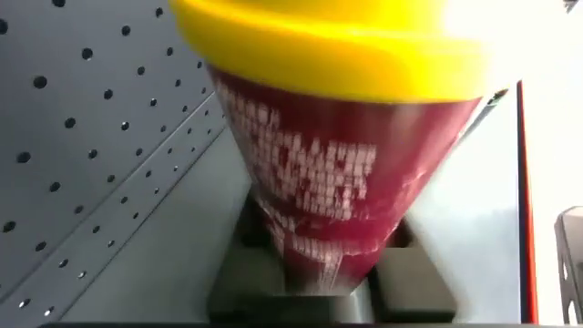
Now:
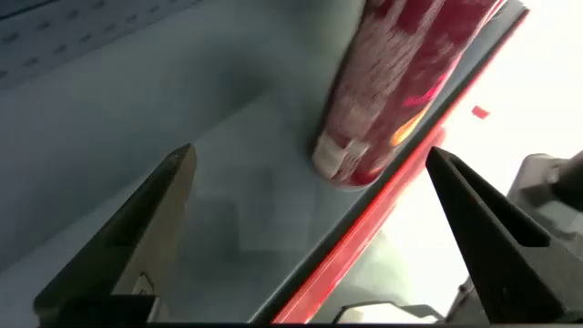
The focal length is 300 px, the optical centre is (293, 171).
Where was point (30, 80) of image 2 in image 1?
out of view
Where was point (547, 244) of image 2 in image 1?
on the gripper
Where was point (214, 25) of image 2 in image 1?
[200, 237]
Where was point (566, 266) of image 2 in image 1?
on the gripper
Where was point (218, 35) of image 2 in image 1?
[211, 255]
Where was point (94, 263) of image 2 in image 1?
on the gripper
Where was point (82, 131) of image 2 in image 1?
out of view
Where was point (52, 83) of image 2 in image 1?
out of view
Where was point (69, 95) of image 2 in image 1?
out of view
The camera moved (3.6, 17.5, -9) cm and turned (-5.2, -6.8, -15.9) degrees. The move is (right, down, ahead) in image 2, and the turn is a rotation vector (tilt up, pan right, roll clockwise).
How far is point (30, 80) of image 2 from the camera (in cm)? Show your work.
In image 1: out of view, so can't triangulate
Depth ≈ 26.4 cm
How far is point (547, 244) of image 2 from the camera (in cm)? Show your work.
In image 1: it moves with the camera, so can't triangulate
Depth ≈ 8.1 cm
